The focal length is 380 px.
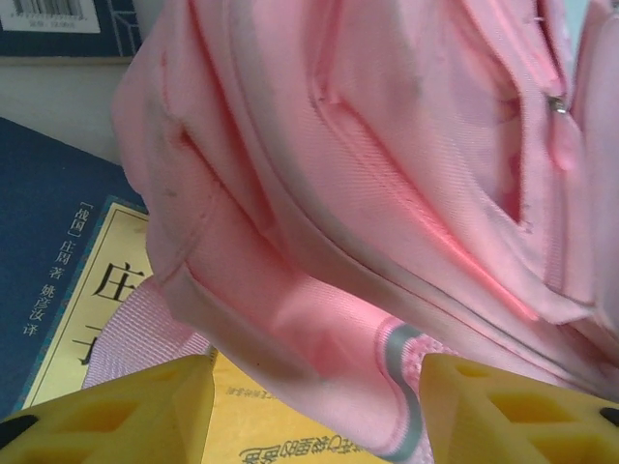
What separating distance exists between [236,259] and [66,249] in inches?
3.78

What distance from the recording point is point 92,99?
6.57 inches

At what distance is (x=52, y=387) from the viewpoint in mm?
152

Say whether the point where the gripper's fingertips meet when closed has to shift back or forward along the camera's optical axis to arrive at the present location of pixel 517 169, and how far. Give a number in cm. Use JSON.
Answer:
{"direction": "forward", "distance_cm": 6.1}

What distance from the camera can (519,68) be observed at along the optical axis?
158mm

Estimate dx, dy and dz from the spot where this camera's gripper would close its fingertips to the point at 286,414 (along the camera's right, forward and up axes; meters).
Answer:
(-0.015, 0.119, -0.068)

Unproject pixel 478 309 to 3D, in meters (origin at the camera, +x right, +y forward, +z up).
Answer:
(0.051, 0.114, -0.024)

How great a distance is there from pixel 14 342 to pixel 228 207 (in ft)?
0.386

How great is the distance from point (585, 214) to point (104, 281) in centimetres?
20.7

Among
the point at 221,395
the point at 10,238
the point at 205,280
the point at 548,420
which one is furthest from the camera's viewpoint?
the point at 221,395

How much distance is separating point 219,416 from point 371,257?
0.473ft

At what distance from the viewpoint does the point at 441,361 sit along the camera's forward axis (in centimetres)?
8.4

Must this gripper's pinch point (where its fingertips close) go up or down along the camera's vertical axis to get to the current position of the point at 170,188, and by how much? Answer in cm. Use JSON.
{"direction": "up", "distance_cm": 4.5}

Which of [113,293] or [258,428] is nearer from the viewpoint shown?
[113,293]

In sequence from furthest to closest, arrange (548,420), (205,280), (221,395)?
(221,395) → (205,280) → (548,420)

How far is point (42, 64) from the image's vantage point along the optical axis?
6.09 inches

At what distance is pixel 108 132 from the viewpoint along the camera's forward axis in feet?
0.559

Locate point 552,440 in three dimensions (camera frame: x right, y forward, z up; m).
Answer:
(0.037, 0.058, -0.032)

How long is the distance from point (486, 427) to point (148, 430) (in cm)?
5.4

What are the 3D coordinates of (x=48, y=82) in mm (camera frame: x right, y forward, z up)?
(-110, 158, 63)

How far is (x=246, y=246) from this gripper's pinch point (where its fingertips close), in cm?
3.6

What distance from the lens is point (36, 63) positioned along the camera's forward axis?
154mm

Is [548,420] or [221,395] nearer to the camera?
[548,420]

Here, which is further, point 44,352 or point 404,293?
point 44,352

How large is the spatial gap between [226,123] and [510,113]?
128 millimetres

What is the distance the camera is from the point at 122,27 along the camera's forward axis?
167mm

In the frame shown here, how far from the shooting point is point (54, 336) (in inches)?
5.97
